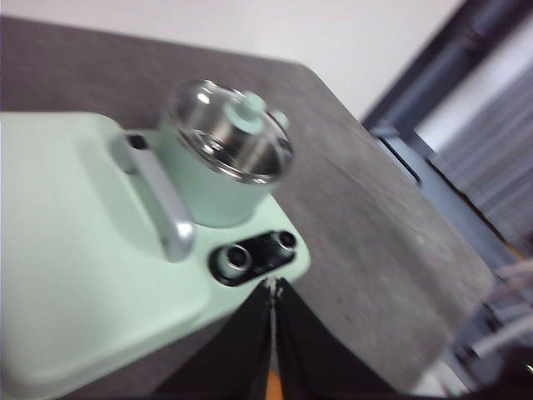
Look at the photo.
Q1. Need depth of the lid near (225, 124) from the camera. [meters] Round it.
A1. 0.43 meters

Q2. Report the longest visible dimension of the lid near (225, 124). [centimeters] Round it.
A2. 16 centimeters

